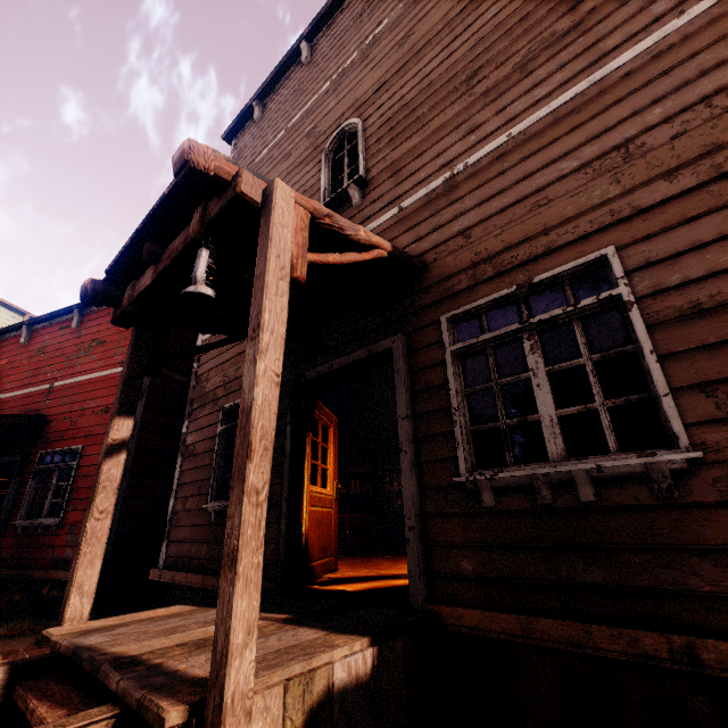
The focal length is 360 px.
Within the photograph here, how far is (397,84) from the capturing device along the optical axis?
5160 millimetres

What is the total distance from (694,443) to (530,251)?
1.77 metres

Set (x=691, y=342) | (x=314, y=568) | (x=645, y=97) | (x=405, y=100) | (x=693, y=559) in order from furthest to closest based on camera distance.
(x=405, y=100) > (x=314, y=568) > (x=645, y=97) > (x=691, y=342) > (x=693, y=559)

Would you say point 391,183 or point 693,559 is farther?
point 391,183

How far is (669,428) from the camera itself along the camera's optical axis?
2.14 meters

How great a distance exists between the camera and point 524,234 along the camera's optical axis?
3.12 meters

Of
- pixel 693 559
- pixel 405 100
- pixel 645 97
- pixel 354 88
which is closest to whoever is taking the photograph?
pixel 693 559

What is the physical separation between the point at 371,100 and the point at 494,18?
1.91 meters

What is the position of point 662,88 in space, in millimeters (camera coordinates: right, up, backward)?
(2230, 2060, -2719)

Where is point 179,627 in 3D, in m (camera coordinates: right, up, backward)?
(-1.21, -1.73, -2.39)

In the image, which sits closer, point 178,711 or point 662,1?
point 178,711

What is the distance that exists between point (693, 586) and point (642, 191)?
2516 mm

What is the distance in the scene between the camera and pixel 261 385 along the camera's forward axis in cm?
181

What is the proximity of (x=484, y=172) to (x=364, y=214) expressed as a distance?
165cm

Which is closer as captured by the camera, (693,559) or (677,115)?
(693,559)

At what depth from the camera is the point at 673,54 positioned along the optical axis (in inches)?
108

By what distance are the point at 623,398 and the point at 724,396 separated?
467 mm

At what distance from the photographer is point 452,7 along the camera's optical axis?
480cm

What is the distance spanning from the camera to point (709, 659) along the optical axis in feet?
5.66

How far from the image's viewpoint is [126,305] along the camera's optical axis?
317 centimetres

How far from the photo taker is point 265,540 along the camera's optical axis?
13.9 feet

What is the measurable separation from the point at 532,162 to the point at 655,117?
2.86ft

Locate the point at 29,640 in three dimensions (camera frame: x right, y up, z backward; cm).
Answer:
(-451, -373, -490)
